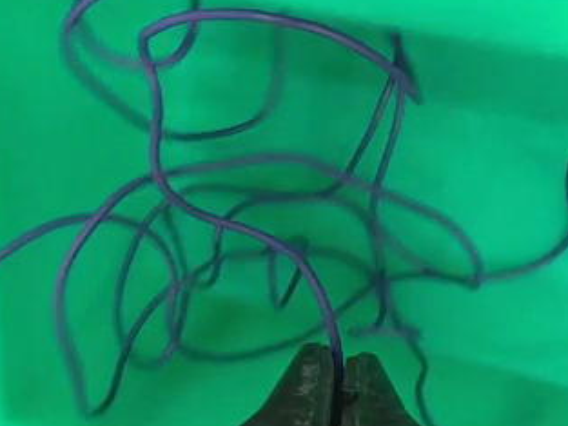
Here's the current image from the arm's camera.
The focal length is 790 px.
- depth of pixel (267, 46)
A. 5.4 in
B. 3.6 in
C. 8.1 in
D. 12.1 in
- C.
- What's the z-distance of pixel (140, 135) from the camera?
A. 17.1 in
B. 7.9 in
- B.
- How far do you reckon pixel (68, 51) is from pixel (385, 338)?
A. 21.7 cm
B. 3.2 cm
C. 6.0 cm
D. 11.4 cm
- D.
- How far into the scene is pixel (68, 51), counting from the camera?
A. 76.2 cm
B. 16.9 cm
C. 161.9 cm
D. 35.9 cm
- B.
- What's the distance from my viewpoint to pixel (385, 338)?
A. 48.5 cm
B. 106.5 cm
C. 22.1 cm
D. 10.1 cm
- C.
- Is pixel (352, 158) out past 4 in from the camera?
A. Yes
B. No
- A.
